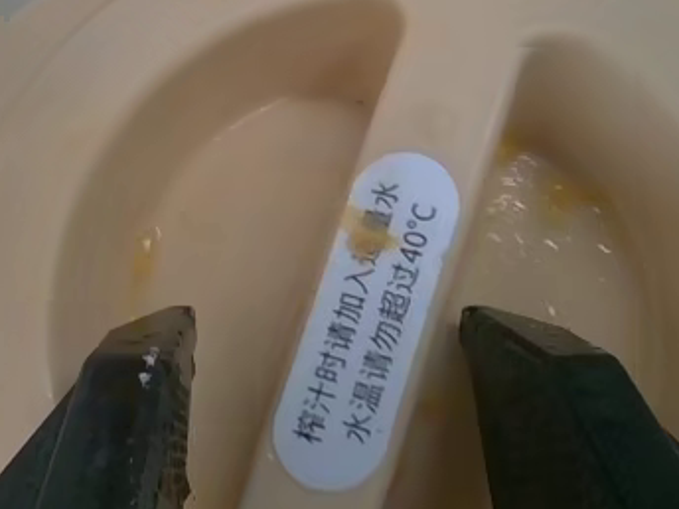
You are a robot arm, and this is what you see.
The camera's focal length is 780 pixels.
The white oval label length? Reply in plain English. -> Maybe 4.0 centimeters.
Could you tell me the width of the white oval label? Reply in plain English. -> Maybe 1.2 centimeters.
